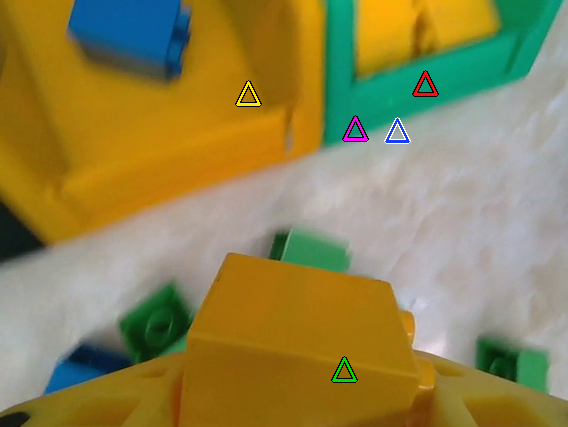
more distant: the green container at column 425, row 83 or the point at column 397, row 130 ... the point at column 397, row 130
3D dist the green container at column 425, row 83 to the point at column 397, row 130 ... 4.4 cm
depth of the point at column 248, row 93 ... 20.7 cm
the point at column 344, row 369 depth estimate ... 6.7 cm
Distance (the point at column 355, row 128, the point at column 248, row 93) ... 6.0 cm
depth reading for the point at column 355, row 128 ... 18.3 cm
